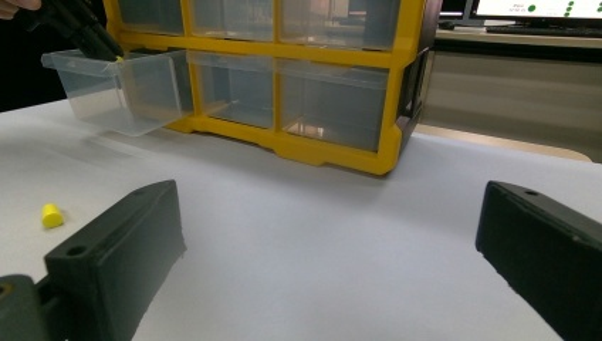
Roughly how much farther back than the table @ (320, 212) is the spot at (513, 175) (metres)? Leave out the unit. 0.060
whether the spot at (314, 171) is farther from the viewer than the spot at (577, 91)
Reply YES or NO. NO
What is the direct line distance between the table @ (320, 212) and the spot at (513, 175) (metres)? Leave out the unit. 0.215
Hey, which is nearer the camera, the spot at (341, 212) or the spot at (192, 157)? spot at (341, 212)
